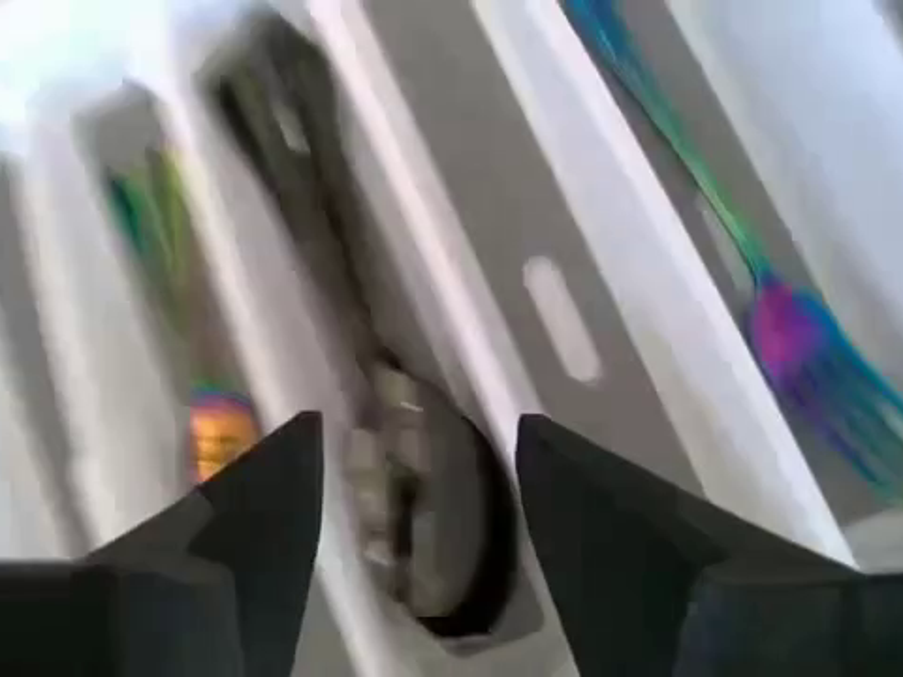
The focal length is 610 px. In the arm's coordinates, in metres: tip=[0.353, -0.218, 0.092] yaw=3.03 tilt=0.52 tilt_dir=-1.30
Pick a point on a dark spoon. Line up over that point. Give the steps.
Dark spoon: pixel (409, 499)
Going straight down, the gripper lands at: (455, 425)
Gap right in the image ≈ -0.013 m
Gap up in the image ≈ -0.021 m
Image right, in the arm's axes = (cos(yaw), sin(yaw)) = (cos(3.03), sin(3.03)) = (-0.994, 0.111)
Image up, in the arm's axes = (-sin(yaw), cos(yaw)) = (-0.111, -0.994)
Move = gap right * image right + gap up * image up = -0.013 * (-0.994, 0.111) + (-0.021) * (-0.111, -0.994) = (0.015, 0.019) m
Goal = tip + move = (0.353, -0.218) + (0.015, 0.019) = (0.368, -0.199) m
Length of the move = sqrt(0.015^2 + 0.019^2) = 0.024 m
Lined up before moving (within 0.02 m)? 0.024 >= 0.02, so no
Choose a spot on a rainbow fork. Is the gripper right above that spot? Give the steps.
Rainbow fork: pixel (794, 330)
Going straight down, the gripper lands at: (455, 425)
Gap right in the image ≈ 0.096 m
Gap up in the image ≈ 0.028 m
Image right, in the arm's axes = (cos(yaw), sin(yaw)) = (cos(3.03), sin(3.03)) = (-0.994, 0.111)
Image up, in the arm's axes = (-sin(yaw), cos(yaw)) = (-0.111, -0.994)
Move = gap right * image right + gap up * image up = 0.096 * (-0.994, 0.111) + 0.028 * (-0.111, -0.994) = (-0.099, -0.017) m
Goal = tip + move = (0.353, -0.218) + (-0.099, -0.017) = (0.254, -0.235) m
Length of the move = sqrt((-0.099)^2 + (-0.017)^2) = 0.100 m
Lined up (within 0.02 m)? 0.100 >= 0.02, so no
